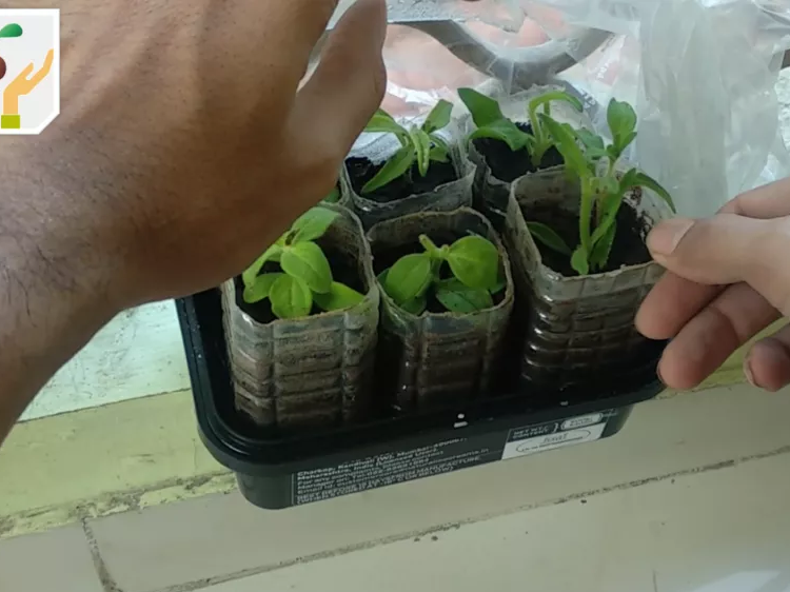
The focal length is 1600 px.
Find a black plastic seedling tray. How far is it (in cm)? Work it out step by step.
Position in the image: (396, 436)
Opposite edges: (201, 423), (620, 428)
Apparent size = sqrt((620 - 201)^2 + (428 - 423)^2) = 419 px
Physical size: about 16.0 cm
Distance = focal length * physical size / apparent size = 1600 * 16.0 / 419 = 61.1 cm
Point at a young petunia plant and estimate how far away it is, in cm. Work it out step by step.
Position in the image: (596, 185)
Opposite edges: (581, 274), (611, 99)
Apparent size = sqrt((611 - 581)^2 + (274 - 99)^2) = 178 px
Physical size: about 6.5 cm
Distance = focal length * physical size / apparent size = 1600 * 6.5 / 178 = 58.4 cm
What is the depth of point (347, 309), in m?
0.55
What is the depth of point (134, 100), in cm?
47.3
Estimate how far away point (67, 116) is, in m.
0.47
